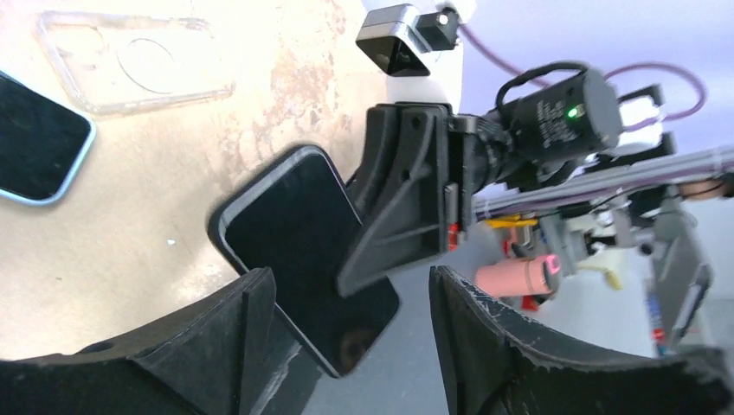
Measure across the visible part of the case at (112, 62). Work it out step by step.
True size ≈ 14.7 cm
Opposite edges: (51, 62), (222, 62)
Apparent size = 222 - 51 = 171 px
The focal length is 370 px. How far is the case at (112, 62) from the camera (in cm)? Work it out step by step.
Depth = focal length * true size / apparent size = 370 * 14.7 / 171 = 31.8 cm
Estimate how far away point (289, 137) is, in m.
0.45
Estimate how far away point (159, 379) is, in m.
0.07
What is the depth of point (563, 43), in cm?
59.0
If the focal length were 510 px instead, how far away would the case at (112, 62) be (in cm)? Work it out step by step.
Depth = focal length * true size / apparent size = 510 * 14.7 / 171 = 43.8 cm
